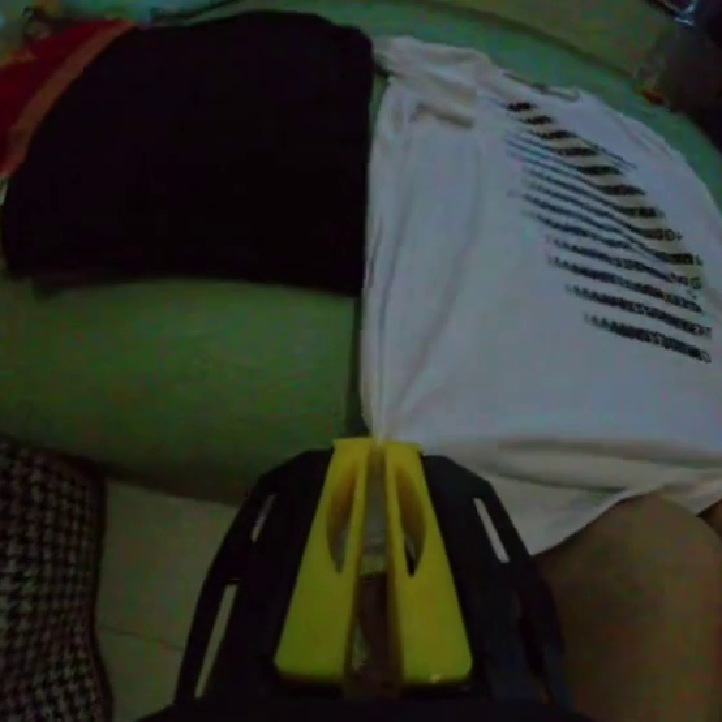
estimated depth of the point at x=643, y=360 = 33.3 cm
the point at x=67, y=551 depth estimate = 53.8 cm
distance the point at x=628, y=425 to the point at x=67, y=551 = 95.4 cm
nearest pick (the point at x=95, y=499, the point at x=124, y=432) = the point at x=124, y=432
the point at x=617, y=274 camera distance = 39.4 cm
